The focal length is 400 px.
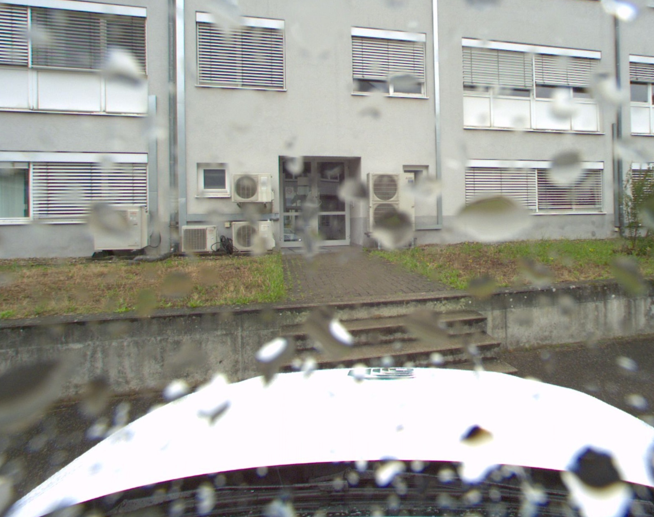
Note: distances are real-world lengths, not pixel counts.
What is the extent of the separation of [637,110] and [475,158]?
552 cm

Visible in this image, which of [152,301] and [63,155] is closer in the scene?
[152,301]

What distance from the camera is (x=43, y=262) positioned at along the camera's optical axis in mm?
8316

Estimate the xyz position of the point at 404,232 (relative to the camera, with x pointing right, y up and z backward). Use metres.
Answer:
(1.80, 0.58, -9.05)

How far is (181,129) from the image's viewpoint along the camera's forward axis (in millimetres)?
8798

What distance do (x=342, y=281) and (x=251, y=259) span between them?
137 inches

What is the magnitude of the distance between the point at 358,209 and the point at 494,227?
11.6ft

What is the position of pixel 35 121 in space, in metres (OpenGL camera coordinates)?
(-5.72, 2.72, -8.55)

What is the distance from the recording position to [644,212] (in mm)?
6212

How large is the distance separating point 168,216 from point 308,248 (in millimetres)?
3322

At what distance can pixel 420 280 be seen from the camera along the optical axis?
4969mm

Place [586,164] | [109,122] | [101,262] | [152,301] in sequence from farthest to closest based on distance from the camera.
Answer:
[586,164] → [109,122] → [101,262] → [152,301]

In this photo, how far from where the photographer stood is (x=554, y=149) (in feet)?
32.8

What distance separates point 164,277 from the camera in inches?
234

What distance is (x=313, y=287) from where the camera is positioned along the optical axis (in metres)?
4.83

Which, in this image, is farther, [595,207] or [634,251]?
[595,207]

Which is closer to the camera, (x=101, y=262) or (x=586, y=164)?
(x=101, y=262)

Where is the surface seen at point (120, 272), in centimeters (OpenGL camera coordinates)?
(-315, -19, -679)

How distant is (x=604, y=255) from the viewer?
20.8ft

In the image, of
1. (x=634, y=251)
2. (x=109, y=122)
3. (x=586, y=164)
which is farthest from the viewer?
(x=586, y=164)

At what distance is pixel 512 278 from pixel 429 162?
17.9ft

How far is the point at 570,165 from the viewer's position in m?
10.1

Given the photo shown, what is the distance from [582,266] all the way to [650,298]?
1.07 m
